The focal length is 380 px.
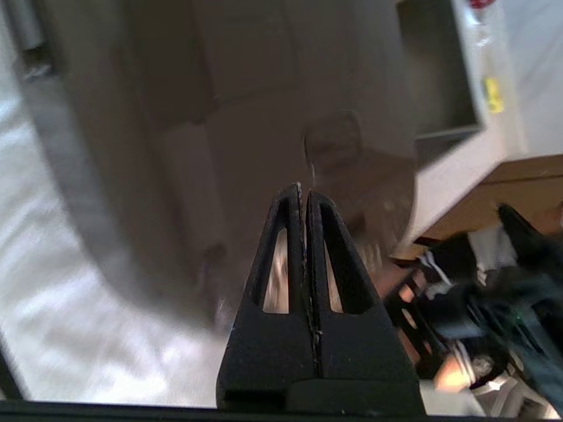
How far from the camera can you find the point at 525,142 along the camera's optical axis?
1.002m

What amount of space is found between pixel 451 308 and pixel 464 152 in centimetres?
45.1

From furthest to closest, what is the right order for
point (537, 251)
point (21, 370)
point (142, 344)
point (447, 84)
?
point (447, 84) → point (537, 251) → point (142, 344) → point (21, 370)

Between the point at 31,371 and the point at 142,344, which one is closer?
the point at 31,371

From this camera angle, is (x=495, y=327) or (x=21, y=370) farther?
(x=495, y=327)

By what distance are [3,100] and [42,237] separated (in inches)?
4.23

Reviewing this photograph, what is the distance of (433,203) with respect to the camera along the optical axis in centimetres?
77.2

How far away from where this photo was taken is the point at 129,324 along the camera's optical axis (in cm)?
32.4

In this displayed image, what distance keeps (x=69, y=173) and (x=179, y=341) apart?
18.0 cm

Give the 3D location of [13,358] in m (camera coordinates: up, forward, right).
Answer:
(-0.108, 0.264, -0.195)

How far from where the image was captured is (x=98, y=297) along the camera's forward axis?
1.013ft

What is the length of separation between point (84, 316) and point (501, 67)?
39.46 inches

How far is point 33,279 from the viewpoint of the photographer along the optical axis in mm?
278

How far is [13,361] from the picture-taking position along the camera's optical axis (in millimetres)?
264

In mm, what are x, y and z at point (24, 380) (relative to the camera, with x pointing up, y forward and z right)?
(-125, 267, -189)

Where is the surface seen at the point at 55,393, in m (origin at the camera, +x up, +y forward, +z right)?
(-0.140, 0.279, -0.173)

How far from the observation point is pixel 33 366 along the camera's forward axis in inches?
10.69

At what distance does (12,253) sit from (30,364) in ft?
0.276

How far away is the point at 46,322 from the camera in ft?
0.920

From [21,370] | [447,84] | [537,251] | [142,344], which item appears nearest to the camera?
[21,370]

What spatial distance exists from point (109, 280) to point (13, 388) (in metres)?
0.100

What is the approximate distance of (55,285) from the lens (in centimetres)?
28.8

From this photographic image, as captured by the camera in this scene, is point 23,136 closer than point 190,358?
Yes
